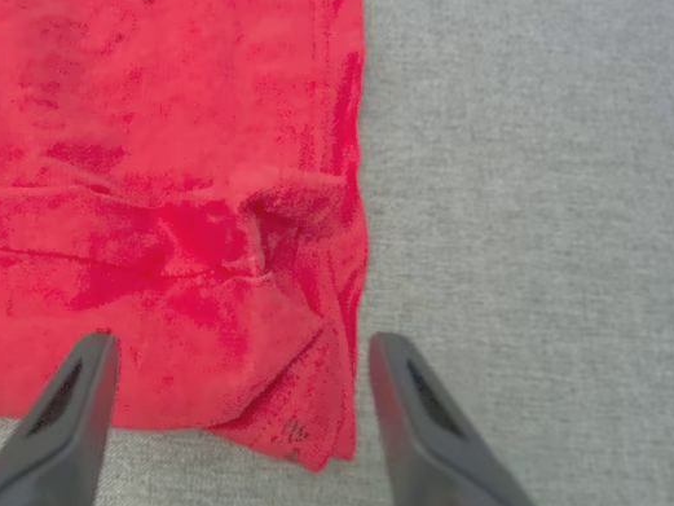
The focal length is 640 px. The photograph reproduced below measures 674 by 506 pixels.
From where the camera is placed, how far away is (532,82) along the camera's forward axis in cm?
22.7

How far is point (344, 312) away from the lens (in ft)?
0.584

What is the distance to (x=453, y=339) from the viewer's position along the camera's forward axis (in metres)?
0.184

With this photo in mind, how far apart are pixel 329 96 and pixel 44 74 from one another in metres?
0.089

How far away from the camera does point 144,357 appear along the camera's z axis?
157 mm

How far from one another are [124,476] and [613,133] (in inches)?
7.26

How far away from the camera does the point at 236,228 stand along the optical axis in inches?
6.20

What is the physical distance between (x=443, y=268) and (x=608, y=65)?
10.0 centimetres

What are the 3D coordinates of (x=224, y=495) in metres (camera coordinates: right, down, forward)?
(-0.029, 0.062, 0.157)

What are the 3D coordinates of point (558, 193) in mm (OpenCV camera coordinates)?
(66, -18, 210)

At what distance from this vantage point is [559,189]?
0.210 metres

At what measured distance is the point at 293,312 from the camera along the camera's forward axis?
16.0 cm

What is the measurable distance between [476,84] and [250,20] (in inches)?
3.07

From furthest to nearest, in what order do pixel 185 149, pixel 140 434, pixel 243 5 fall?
1. pixel 243 5
2. pixel 185 149
3. pixel 140 434

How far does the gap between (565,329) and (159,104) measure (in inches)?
5.45

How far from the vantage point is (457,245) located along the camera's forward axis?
19.6cm

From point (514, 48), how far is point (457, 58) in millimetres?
21

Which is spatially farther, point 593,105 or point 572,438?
point 593,105

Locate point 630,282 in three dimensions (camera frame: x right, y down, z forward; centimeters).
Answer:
(8.5, 0.9, 20.1)

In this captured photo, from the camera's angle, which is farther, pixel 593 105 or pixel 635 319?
pixel 593 105

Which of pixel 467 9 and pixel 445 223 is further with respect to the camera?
pixel 467 9

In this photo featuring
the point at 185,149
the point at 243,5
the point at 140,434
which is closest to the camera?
the point at 140,434

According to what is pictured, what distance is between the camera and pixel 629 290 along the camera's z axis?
0.654ft
